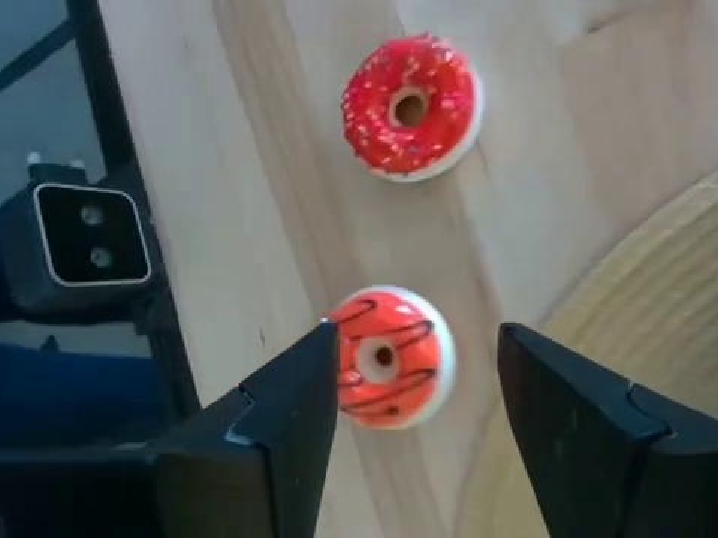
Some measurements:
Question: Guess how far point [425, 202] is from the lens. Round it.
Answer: Roughly 18 centimeters.

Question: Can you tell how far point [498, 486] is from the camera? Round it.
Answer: Roughly 17 centimeters from the viewpoint.

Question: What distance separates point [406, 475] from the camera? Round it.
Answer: I'd estimate 18 centimeters.

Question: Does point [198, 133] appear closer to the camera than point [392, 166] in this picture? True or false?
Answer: false

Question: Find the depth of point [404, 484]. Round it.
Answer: Close to 18 centimeters.

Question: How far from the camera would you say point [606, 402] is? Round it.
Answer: About 7 centimeters.

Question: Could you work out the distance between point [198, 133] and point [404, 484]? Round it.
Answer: Close to 17 centimeters.

